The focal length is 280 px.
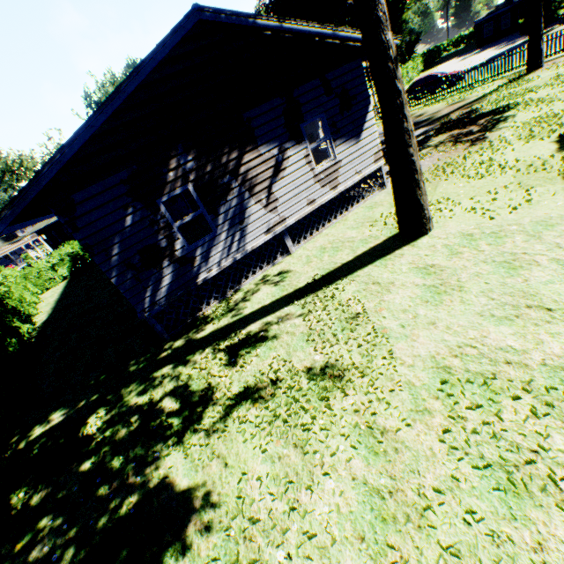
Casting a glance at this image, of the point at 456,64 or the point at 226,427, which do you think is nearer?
the point at 226,427

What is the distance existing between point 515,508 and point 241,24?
10.1 meters

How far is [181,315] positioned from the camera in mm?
9516

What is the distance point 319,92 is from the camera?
352 inches

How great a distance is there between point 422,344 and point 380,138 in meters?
18.7

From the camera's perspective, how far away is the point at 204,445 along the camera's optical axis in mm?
4965

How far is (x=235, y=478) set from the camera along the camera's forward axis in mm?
4273

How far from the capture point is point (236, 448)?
15.3ft

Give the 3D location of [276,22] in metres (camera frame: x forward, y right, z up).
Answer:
(7.28, -0.15, 6.70)

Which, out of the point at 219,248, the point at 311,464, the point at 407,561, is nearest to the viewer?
the point at 407,561

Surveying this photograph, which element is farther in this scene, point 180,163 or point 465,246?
point 180,163

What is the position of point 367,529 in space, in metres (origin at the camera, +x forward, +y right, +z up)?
(3.19, 0.96, -2.80)

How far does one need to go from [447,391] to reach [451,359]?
58 centimetres

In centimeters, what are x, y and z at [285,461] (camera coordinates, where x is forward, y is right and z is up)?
(418, 5, -266)

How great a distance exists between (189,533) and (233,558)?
2.66 ft

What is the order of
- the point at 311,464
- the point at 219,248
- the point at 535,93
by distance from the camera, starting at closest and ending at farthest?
the point at 311,464, the point at 219,248, the point at 535,93

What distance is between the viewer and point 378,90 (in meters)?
6.12

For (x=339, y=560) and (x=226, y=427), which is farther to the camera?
(x=226, y=427)

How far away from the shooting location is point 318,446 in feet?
13.6

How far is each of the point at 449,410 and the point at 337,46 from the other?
10418 millimetres

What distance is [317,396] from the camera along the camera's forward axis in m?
4.80

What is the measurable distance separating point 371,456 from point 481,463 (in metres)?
1.24

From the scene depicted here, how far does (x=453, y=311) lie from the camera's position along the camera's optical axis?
16.9ft
